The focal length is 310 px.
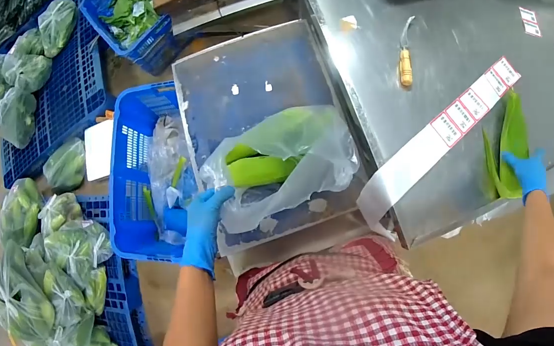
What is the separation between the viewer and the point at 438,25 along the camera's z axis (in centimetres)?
61.5

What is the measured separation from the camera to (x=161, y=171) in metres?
1.34

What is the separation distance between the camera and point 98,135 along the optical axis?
1424 millimetres

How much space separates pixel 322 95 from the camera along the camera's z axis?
33.45 inches

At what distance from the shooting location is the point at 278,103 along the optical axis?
859mm

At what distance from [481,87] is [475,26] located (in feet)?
0.65

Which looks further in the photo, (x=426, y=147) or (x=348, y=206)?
(x=348, y=206)

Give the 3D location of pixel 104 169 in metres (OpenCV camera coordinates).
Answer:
(-0.909, -0.012, 1.417)

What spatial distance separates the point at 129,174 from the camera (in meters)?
1.24

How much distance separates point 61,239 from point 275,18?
4.817ft

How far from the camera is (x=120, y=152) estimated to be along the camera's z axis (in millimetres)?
1179

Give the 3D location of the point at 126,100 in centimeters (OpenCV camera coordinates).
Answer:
(-68.8, -31.1, 123.6)

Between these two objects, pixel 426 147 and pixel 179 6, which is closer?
pixel 426 147

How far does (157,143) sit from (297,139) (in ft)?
3.07

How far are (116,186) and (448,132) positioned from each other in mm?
1187

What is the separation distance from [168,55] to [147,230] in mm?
872

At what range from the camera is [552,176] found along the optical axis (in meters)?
0.78

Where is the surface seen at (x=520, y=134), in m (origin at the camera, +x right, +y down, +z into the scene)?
(0.520, -0.082, 0.507)

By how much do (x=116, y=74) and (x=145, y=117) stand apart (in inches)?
19.46

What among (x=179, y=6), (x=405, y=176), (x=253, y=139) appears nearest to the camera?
(x=405, y=176)

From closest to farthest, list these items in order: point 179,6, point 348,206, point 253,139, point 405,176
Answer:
1. point 405,176
2. point 253,139
3. point 348,206
4. point 179,6

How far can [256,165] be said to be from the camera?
0.72 metres
